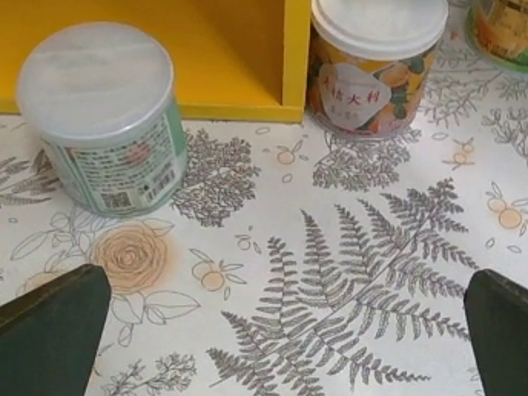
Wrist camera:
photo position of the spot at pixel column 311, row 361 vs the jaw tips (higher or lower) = lower
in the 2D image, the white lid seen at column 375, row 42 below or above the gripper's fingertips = above
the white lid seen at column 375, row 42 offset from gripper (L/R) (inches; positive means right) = +1.6
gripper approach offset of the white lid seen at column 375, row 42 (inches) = 6.1
